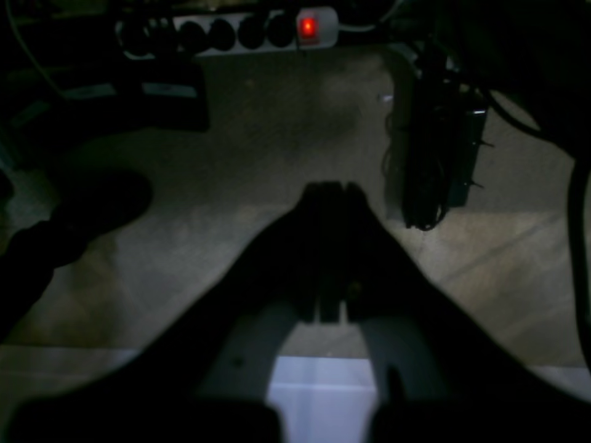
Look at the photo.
From where the camera stands, is the point at (502, 253) or the point at (355, 101) closer?

The point at (355, 101)

What's the camera's distance to the point at (422, 23)? A rough figure will do. Write numbers in words.

Fifteen inches

Which one is farther, camera-wise: the point at (241, 66) or the point at (152, 211)?

The point at (152, 211)

If I'm looking through this camera, how far away is the point at (186, 167)? A rough figure will do. Write numbers in words.

Twenty-five inches

